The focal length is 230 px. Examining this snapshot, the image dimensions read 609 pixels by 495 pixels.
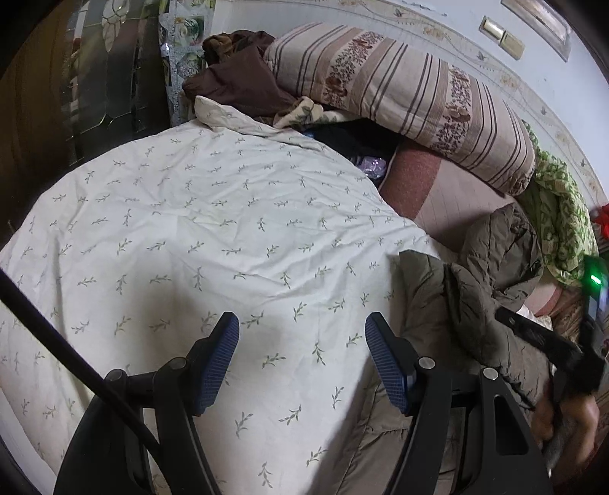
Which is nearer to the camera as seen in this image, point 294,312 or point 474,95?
point 294,312

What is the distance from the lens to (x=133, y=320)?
0.614ft

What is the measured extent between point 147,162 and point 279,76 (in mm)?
384

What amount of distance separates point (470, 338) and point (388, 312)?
0.415 ft

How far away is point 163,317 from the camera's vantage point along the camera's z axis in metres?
0.203

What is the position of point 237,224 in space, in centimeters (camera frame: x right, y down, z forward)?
(-9.5, -4.4, 32.6)

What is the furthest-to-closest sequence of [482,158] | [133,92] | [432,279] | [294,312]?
1. [133,92]
2. [482,158]
3. [432,279]
4. [294,312]

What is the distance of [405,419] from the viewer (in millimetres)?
175

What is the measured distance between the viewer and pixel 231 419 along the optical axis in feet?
0.532

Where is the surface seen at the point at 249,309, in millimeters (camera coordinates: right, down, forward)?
(-59, 59, 244)

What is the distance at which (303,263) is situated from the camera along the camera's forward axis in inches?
12.34

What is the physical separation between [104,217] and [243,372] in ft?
0.938

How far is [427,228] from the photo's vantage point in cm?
52.3

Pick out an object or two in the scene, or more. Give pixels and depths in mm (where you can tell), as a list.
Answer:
- green patterned blanket (560,213)
- dark cabinet (95,76)
- white leaf-print bedspread (198,229): 295 mm
- pink pillow (438,190): 481 mm
- striped bolster (400,88): 391 mm

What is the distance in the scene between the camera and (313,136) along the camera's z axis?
536mm

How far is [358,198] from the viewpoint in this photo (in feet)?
1.542

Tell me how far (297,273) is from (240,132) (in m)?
0.377
